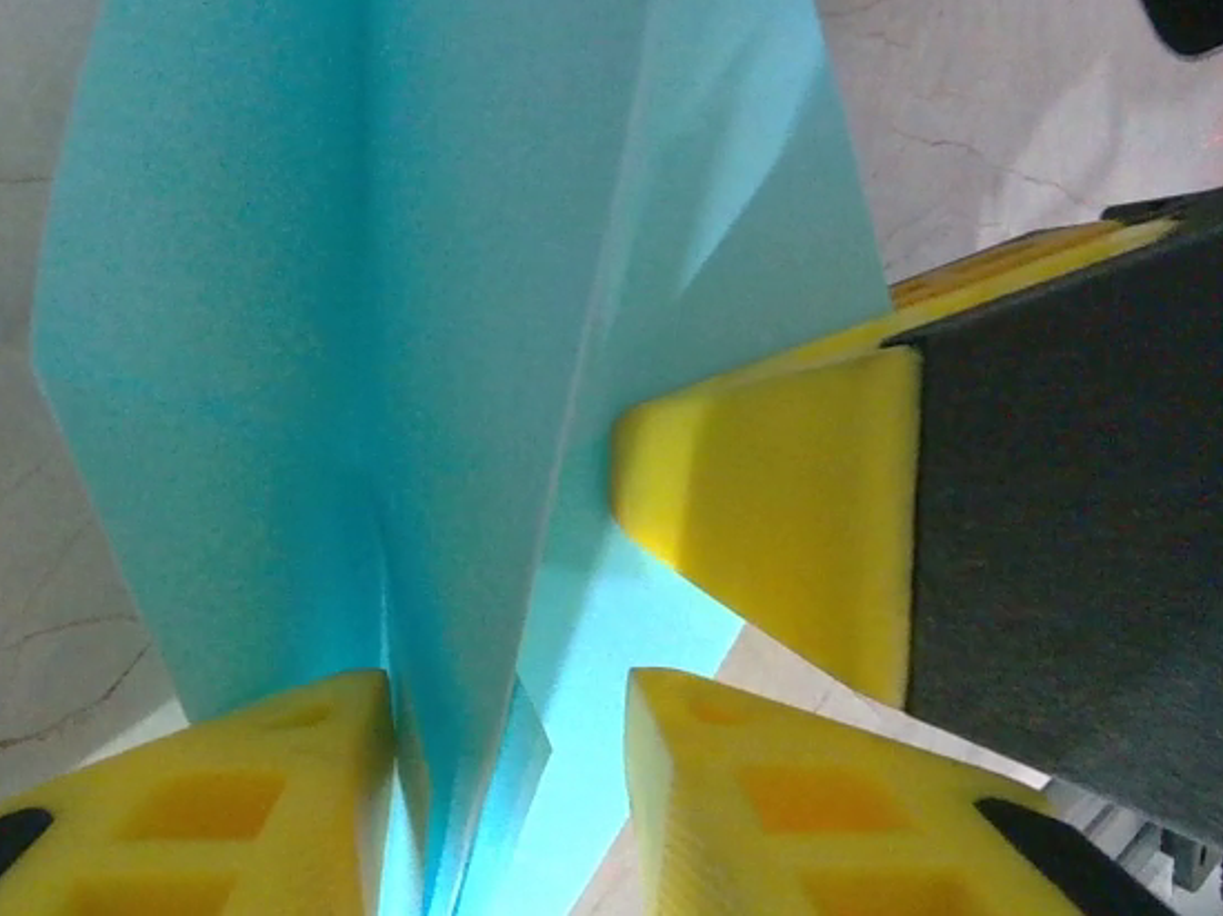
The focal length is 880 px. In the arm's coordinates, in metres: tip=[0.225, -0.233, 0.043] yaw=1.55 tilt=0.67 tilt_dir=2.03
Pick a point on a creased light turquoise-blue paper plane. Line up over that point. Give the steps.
Creased light turquoise-blue paper plane: at (456, 154)
Where the gripper would land: (493, 704)
Error right in the image ≈ 0.004 m
Error up in the image ≈ 0.059 m
Image right, in the arm's axes = (cos(yaw), sin(yaw)) = (cos(1.55), sin(1.55)) = (0.021, 1.000)
Image up, in the arm's axes = (-sin(yaw), cos(yaw)) = (-1.000, 0.021)
Move = error right * image right + error up * image up = 0.004 * (0.021, 1.000) + 0.059 * (-1.000, 0.021) = (-0.059, 0.005) m
Goal = tip + move = (0.225, -0.233) + (-0.059, 0.005) = (0.166, -0.228) m
Distance to move = sqrt((-0.059)^2 + 0.005^2) = 0.059 m
Lined up before the move (within 0.02 m)? 0.059 >= 0.02, so no
